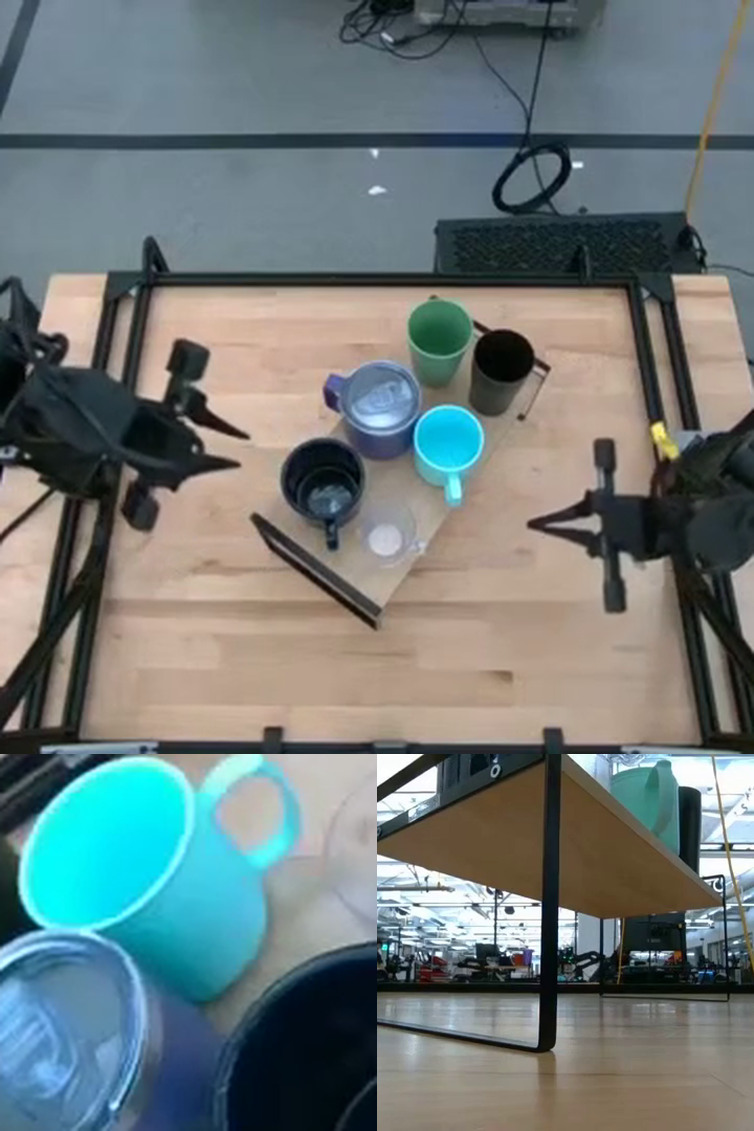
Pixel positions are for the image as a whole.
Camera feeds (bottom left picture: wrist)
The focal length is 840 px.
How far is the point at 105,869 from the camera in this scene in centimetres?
40.2

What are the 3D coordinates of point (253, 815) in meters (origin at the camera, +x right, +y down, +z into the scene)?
(0.043, -0.081, 0.553)

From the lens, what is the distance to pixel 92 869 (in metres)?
0.397

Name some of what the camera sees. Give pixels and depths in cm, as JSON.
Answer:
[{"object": "squat black mug", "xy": [372, 1088], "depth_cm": 32.0}]

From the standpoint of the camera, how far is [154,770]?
0.364 m

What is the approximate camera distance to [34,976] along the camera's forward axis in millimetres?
323

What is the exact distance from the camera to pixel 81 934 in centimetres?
32.1

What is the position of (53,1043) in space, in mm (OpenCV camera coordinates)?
(-48, 37, 302)

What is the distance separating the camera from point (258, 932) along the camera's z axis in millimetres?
394

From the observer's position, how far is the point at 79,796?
38.1 cm

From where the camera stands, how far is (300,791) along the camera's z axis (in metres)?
0.645
